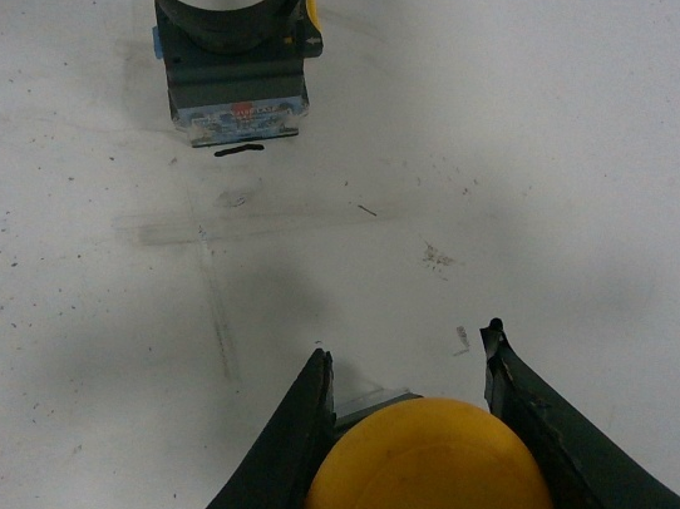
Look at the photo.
The yellow button at x=429, y=469 and point x=100, y=296 differ in depth, and the closer of them is the yellow button at x=429, y=469.
Point x=611, y=232 and point x=221, y=347 differ in depth, and the closer of them is point x=221, y=347.
Point x=467, y=127 and point x=250, y=429 differ in depth, and the closer of them is point x=250, y=429.
Point x=156, y=421 lies at roughly thirteen centimetres from the camera.
The camera is separated from point x=380, y=396 by fourteen centimetres.
